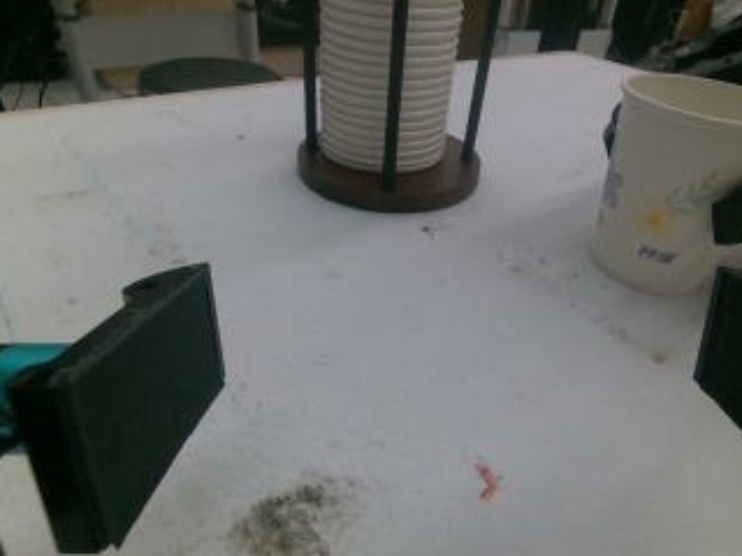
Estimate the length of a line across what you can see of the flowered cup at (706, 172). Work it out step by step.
Physical size ≈ 9.6 cm
Edge pixels: (683, 295), (724, 83)
Size in the image = √((724 - 683)² + (295 - 83)²) = 216 px
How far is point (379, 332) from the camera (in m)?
0.19
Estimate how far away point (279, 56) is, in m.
2.49
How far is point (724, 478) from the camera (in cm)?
15.1
